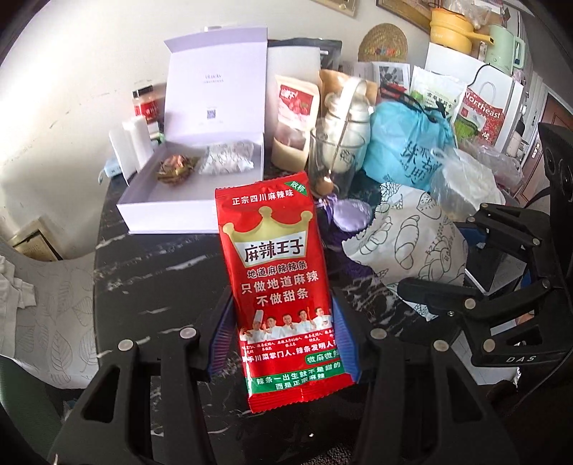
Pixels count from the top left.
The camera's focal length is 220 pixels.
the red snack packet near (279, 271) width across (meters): 0.049
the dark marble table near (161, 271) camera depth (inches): 10.2
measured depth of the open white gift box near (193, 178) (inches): 15.4
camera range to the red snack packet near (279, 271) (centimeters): 11.2
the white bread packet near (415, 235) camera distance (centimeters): 10.8
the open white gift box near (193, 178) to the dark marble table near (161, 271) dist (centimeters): 20.6
